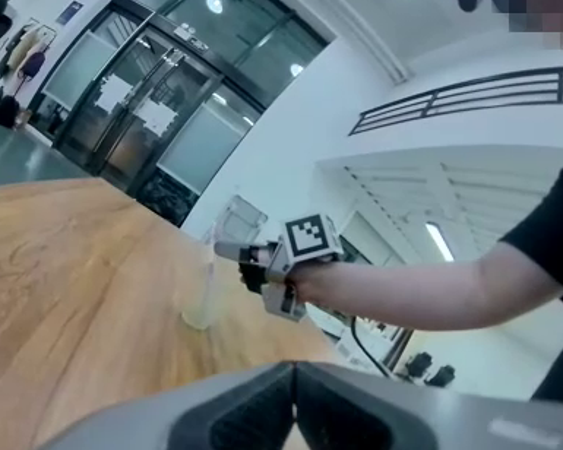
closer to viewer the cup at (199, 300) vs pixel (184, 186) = The cup at (199, 300).
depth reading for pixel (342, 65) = 3.11 m.
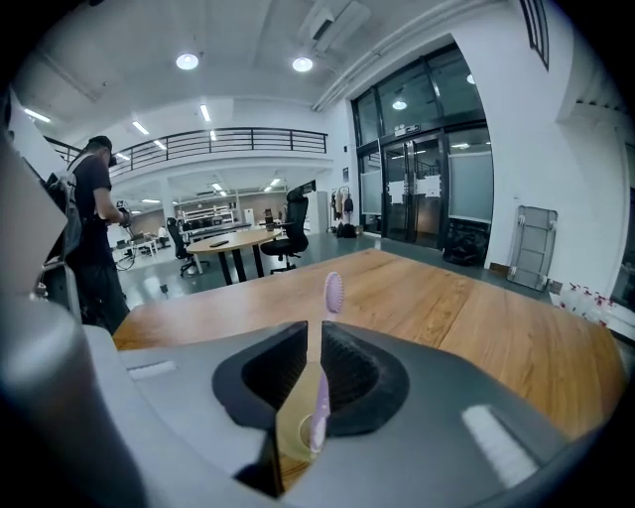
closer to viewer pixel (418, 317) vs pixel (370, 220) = Pixel (418, 317).
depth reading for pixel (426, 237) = 2.55 m.
